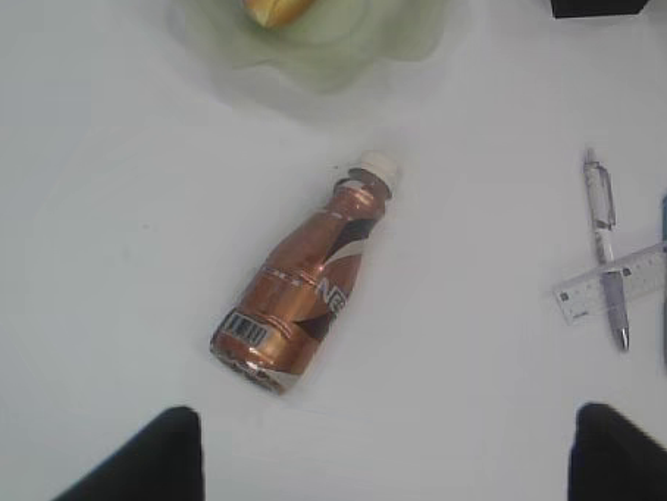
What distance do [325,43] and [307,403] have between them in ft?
0.844

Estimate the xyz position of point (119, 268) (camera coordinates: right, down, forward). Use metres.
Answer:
(-0.137, 0.012, 0.475)

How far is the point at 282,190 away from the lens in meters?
0.498

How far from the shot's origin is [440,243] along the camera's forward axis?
0.496 m

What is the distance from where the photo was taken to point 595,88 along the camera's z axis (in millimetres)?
541

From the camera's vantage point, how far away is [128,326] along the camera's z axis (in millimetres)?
465

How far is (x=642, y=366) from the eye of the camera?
0.482 m

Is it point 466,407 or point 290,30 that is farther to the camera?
point 290,30

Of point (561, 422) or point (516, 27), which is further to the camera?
point (516, 27)

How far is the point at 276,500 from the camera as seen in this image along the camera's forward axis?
442 mm

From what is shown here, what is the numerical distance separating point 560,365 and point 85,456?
0.306 meters

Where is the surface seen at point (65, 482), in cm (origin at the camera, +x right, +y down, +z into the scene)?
(-15.8, 13.8, 43.8)

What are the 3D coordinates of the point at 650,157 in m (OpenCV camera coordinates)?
(0.235, -0.069, 0.528)

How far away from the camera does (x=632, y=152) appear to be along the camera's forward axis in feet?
1.733

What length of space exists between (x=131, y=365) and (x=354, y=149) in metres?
0.207

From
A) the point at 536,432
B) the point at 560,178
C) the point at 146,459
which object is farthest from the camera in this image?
the point at 560,178

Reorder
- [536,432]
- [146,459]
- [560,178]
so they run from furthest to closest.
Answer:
[560,178]
[536,432]
[146,459]

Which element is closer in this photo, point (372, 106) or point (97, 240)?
point (97, 240)

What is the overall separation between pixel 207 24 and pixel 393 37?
0.129m

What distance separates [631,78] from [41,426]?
0.477 metres

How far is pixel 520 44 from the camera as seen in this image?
1.792 ft

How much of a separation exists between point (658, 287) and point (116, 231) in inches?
14.59

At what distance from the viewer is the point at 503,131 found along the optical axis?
20.64 inches
